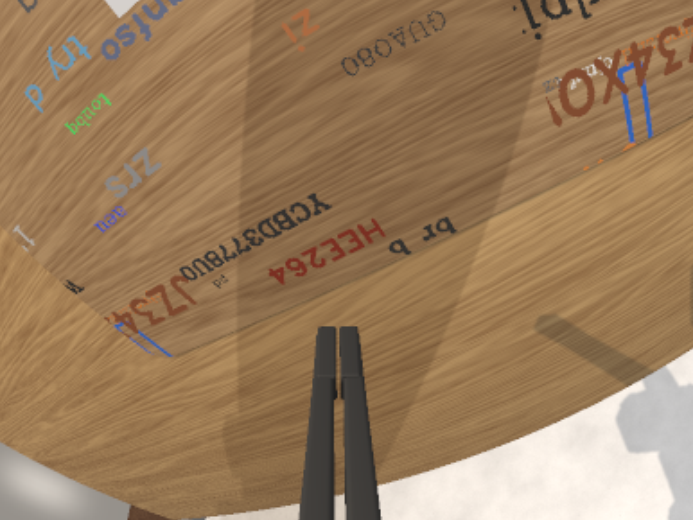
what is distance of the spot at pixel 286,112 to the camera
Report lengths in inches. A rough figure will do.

About 6 inches

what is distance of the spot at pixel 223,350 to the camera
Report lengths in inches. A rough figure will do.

About 10 inches

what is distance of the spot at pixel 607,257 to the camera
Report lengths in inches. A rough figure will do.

About 8 inches

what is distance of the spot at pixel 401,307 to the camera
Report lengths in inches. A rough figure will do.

About 9 inches

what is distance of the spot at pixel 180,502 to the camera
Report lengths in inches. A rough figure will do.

About 19 inches

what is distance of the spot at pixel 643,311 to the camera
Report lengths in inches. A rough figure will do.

About 10 inches

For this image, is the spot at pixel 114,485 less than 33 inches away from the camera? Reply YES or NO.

YES

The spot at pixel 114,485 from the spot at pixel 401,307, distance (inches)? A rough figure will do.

About 20 inches

